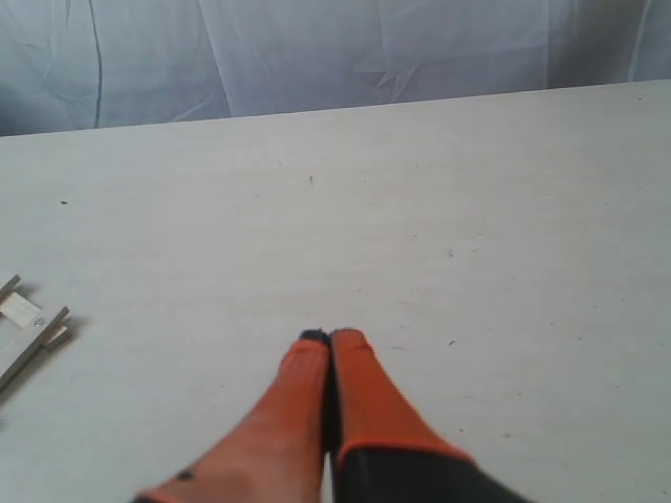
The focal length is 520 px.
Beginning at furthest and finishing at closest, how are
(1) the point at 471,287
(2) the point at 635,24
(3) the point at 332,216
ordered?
1. (2) the point at 635,24
2. (3) the point at 332,216
3. (1) the point at 471,287

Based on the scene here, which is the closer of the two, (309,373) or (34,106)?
(309,373)

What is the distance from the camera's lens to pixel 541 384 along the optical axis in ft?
0.996

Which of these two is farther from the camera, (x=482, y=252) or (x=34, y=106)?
(x=34, y=106)

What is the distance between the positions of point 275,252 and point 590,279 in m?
0.241

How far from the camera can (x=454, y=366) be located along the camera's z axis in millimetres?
321

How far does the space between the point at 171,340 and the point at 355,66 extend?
0.517 metres

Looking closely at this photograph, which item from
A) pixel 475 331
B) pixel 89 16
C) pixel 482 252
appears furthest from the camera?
pixel 89 16

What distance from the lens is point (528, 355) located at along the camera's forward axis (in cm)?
32.0

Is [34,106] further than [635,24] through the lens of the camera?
Yes

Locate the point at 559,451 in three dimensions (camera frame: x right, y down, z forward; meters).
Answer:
(0.117, 0.115, 0.270)

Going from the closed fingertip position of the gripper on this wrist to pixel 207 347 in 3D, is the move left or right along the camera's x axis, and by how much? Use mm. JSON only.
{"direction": "left", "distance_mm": 87}

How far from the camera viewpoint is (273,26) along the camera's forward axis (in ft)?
2.384

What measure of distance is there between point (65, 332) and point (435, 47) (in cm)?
58.4

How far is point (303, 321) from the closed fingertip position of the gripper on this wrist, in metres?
0.250

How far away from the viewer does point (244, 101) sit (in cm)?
80.2

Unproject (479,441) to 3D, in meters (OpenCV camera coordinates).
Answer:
(0.078, 0.114, 0.280)

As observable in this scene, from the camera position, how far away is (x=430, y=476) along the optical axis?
6.4 centimetres

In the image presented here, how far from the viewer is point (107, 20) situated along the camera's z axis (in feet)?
2.443

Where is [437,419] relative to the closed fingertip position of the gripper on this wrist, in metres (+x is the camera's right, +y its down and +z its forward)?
(0.059, 0.075, 0.173)

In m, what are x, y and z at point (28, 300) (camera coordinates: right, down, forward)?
(-0.247, 0.057, 0.423)

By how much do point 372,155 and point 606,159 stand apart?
0.225 meters

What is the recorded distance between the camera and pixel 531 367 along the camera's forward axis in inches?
12.35

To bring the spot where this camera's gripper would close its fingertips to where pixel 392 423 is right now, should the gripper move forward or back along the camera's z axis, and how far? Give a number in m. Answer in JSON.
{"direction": "back", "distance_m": 0.042}

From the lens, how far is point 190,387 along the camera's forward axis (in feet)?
1.088

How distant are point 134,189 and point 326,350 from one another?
50.6cm

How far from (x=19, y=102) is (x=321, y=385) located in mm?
944
